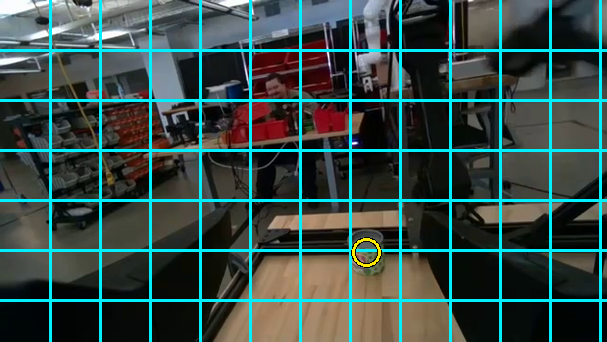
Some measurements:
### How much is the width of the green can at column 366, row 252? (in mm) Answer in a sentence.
I'd estimate 61 millimeters.

